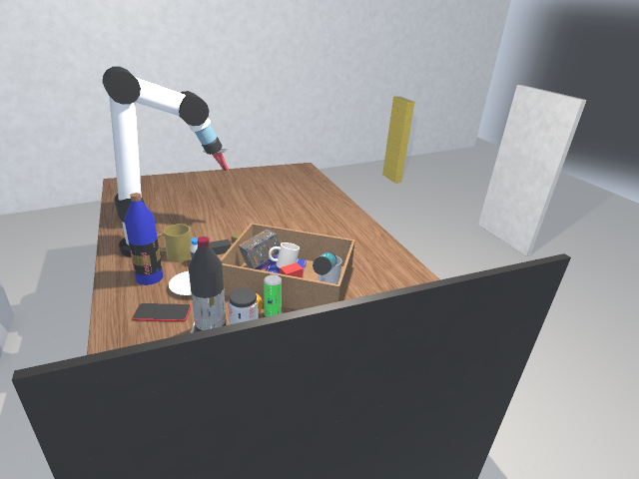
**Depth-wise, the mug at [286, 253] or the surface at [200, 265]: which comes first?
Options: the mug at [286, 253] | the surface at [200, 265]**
the surface at [200, 265]

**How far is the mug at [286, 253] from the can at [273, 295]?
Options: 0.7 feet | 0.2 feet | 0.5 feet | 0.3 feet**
0.7 feet

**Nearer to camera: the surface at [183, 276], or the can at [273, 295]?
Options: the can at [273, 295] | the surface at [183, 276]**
the can at [273, 295]

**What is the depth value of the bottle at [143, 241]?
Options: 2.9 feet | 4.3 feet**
4.3 feet

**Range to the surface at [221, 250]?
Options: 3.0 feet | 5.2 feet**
5.2 feet

